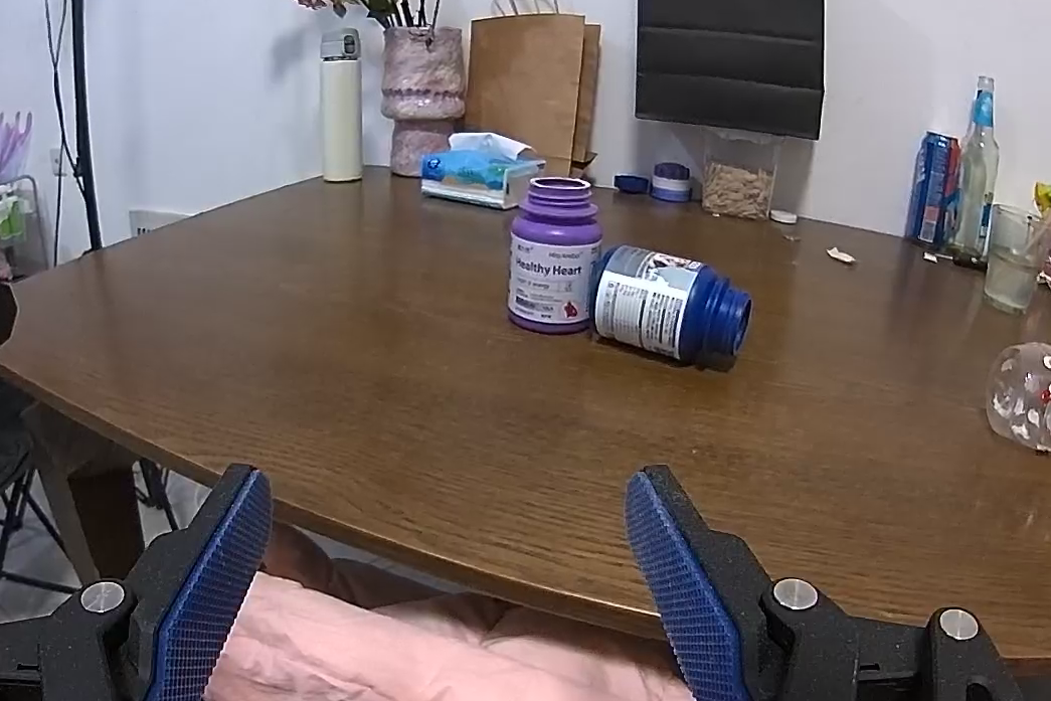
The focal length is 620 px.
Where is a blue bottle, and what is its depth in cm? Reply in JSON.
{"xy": [671, 306], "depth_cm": 35.9}
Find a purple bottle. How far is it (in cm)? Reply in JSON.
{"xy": [552, 260], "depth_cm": 40.4}
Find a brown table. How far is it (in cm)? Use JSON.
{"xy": [419, 429], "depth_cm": 31.5}
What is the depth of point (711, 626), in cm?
7.3
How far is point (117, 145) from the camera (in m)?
1.415
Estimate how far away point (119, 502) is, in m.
0.595
